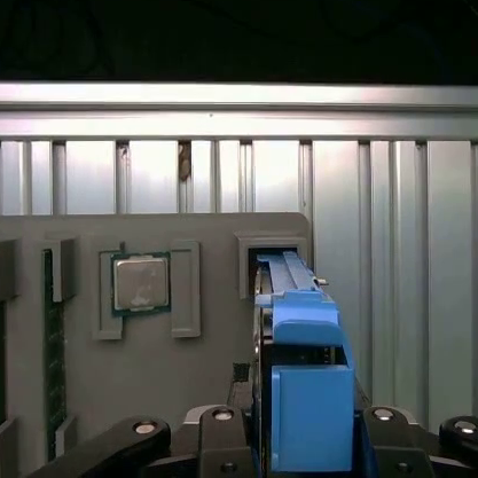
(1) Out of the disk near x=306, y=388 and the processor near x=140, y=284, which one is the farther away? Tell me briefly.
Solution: Probably the processor.
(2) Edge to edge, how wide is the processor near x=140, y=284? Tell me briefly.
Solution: 1.3 inches
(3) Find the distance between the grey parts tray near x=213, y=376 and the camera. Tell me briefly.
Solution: Somewhere near 11.4 inches.
